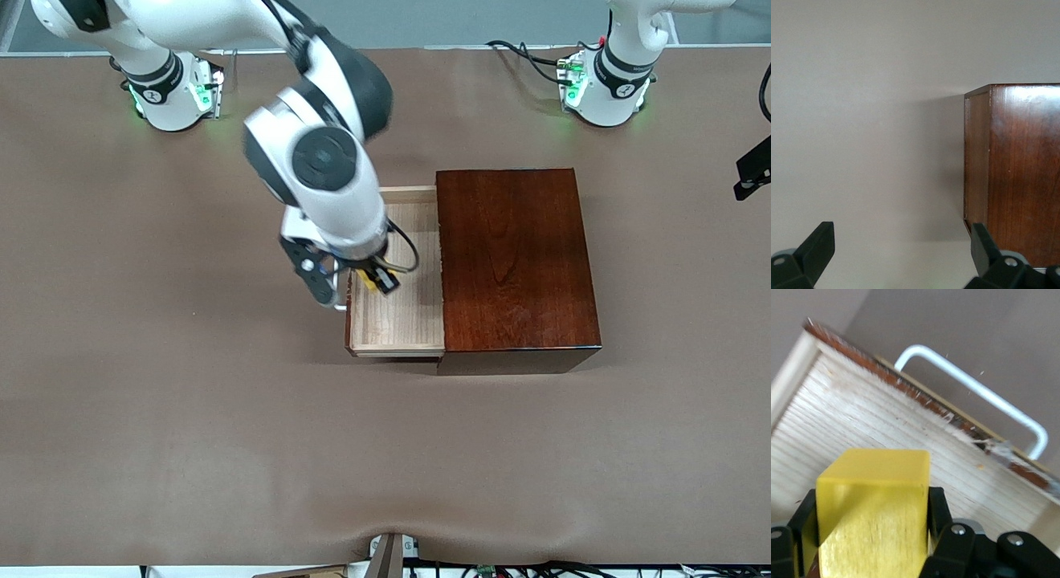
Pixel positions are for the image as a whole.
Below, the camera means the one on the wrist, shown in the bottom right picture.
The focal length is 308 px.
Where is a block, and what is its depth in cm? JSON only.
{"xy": [872, 512], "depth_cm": 13.6}
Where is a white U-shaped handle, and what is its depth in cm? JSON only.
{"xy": [982, 392], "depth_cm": 42.8}
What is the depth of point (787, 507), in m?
0.342
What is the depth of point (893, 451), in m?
0.172
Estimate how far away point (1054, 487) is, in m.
0.268
